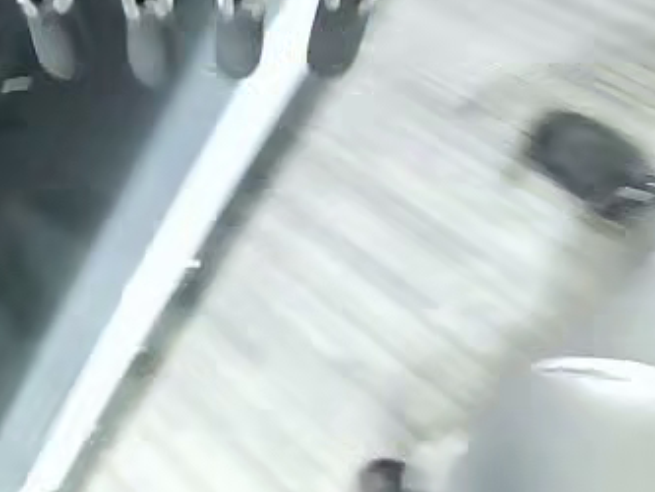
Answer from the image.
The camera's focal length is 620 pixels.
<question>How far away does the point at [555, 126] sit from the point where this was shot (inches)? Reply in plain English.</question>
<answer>The depth of the point at [555, 126] is 28.6 in.</answer>
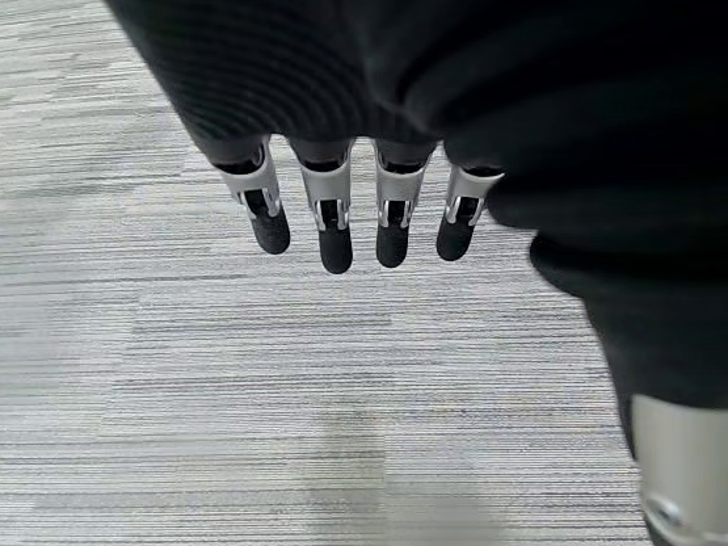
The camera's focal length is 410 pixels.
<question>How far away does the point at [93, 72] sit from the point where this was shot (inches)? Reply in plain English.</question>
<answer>The depth of the point at [93, 72] is 42.1 in.</answer>
